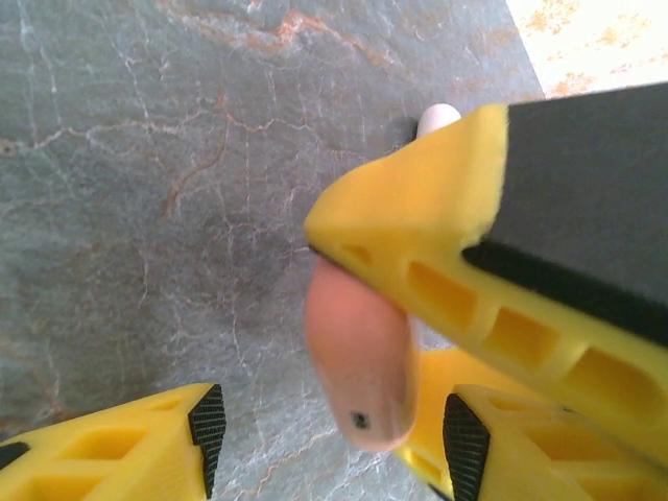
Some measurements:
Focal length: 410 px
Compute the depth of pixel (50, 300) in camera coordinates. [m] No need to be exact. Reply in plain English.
Pixel (50, 300) sits 0.08 m from the camera.
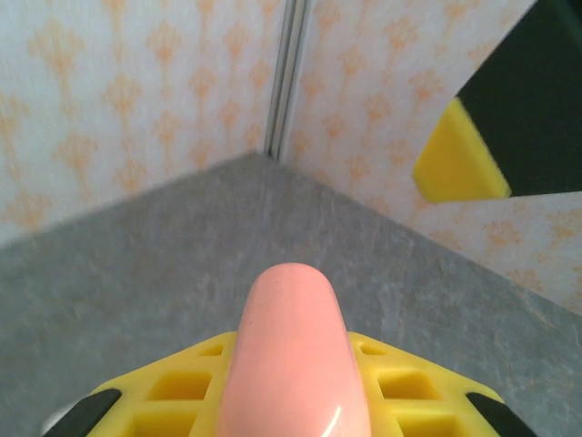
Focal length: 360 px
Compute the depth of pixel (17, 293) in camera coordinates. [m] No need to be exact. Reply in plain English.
Pixel (17, 293) sits 0.39 m from the camera.
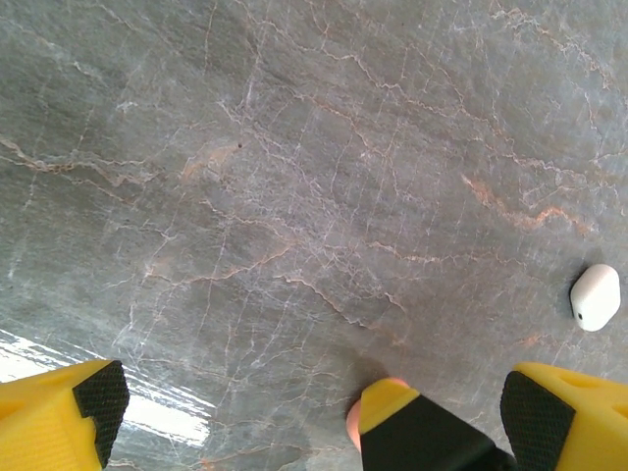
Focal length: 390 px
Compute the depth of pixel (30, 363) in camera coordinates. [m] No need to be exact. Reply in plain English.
Pixel (30, 363) sits 0.13 m from the camera.
